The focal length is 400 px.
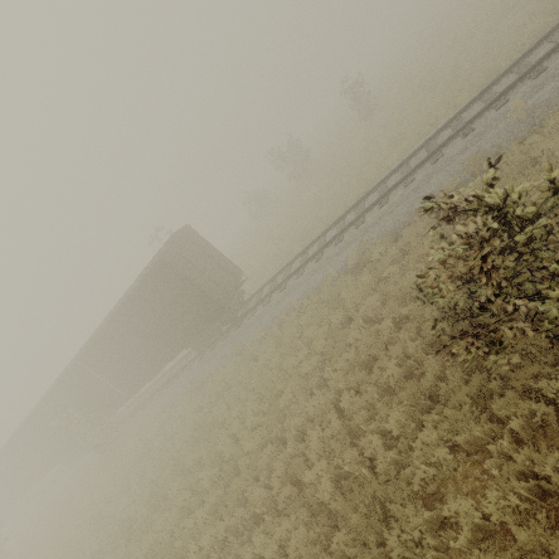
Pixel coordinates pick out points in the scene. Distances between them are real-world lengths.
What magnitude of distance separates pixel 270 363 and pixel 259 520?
542 cm

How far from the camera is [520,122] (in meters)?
11.6

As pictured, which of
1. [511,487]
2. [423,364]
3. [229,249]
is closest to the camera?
[511,487]

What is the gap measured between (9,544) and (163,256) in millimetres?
30031

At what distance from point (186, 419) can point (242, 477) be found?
711 cm

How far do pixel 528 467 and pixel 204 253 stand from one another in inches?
616

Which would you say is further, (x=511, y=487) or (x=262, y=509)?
(x=262, y=509)

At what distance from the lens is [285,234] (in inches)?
1035

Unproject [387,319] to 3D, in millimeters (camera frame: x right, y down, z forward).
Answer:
(2557, 997, 10106)

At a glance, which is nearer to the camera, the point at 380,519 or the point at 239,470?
the point at 380,519

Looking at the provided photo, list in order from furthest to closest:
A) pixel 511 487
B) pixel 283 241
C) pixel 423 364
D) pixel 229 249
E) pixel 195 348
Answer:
pixel 229 249
pixel 283 241
pixel 195 348
pixel 423 364
pixel 511 487

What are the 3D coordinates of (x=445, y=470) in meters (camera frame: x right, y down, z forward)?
(2.44, 2.87, 6.16)

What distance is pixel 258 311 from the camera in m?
17.8

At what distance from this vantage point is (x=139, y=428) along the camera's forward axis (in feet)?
68.9

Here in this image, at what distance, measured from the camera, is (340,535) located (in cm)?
643

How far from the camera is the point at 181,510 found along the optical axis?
10792mm

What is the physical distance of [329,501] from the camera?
292 inches

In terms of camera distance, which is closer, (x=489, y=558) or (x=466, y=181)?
(x=489, y=558)

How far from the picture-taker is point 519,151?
34.1 feet

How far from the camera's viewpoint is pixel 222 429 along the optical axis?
1302 centimetres

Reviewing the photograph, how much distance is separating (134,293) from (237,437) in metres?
8.72
